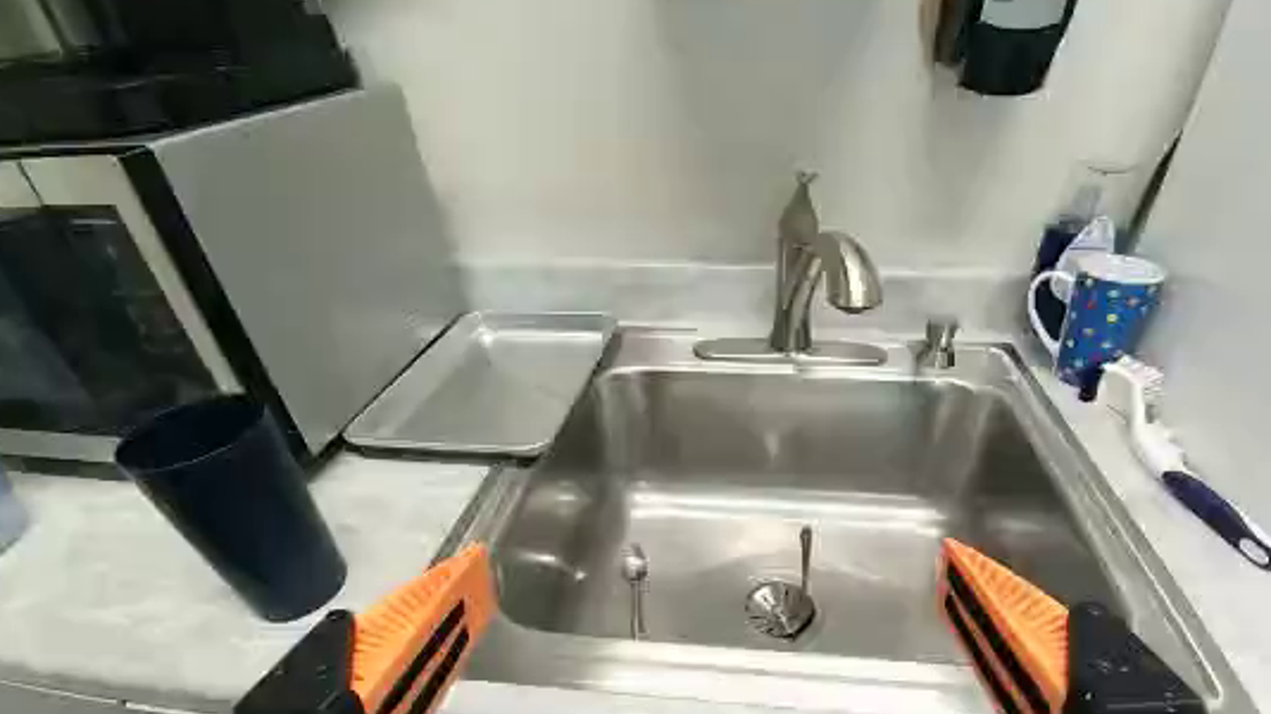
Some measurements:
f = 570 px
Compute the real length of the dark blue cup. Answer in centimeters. 18.2 cm.
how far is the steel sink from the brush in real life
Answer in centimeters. 31.3 cm.
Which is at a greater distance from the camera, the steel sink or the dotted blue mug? The steel sink.
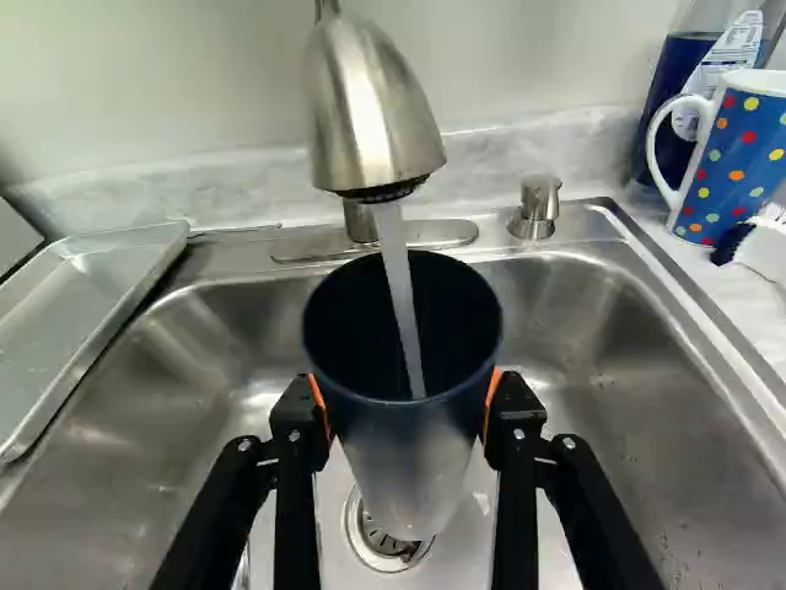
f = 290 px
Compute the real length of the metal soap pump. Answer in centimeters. 7.2 cm.
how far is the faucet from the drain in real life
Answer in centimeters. 42.0 cm.
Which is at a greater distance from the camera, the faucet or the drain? The drain.
